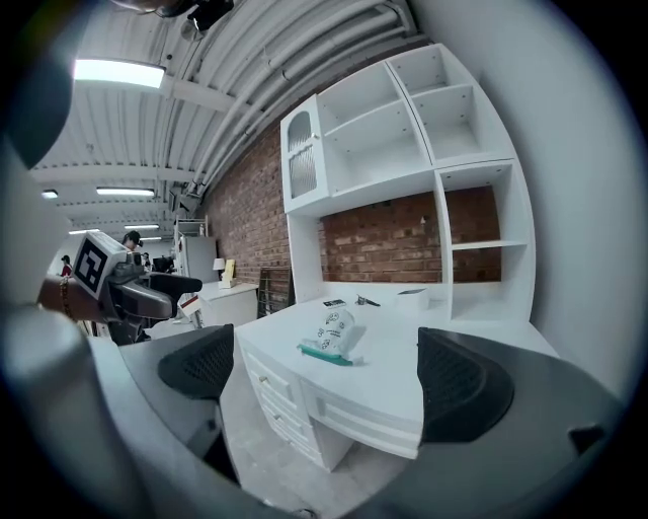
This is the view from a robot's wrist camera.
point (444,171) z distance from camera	37.1 cm.
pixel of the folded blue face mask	Folded blue face mask not visible.
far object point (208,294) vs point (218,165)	Point (218,165).
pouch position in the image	(331,336)
